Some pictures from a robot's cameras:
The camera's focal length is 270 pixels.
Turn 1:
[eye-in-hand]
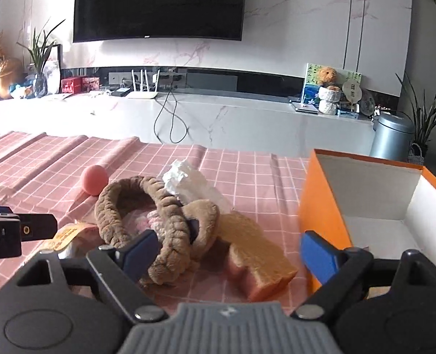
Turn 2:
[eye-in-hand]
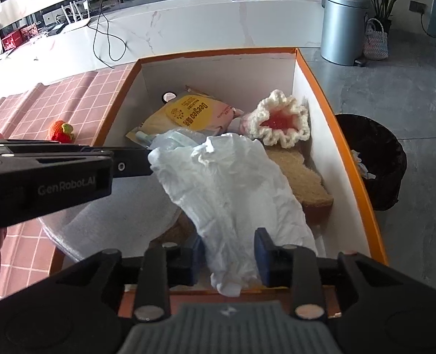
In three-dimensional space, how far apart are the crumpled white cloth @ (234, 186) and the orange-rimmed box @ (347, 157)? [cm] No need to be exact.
11 centimeters
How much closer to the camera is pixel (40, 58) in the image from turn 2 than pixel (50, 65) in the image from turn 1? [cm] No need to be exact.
36 centimeters
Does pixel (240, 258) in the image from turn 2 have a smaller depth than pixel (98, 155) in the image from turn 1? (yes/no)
yes
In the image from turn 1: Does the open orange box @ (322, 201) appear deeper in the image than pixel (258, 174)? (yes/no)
no
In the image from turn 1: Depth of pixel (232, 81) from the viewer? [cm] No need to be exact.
174 centimeters
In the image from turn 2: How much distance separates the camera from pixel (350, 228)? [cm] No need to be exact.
19 centimeters
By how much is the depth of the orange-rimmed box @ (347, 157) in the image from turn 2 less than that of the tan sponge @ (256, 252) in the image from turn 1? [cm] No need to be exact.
10 centimeters
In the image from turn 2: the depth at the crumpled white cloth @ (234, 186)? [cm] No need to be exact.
13 centimeters
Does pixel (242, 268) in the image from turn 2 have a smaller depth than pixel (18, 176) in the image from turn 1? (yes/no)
yes
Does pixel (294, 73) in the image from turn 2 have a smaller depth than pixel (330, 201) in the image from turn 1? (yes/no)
no
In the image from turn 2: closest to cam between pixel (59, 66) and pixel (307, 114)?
pixel (307, 114)
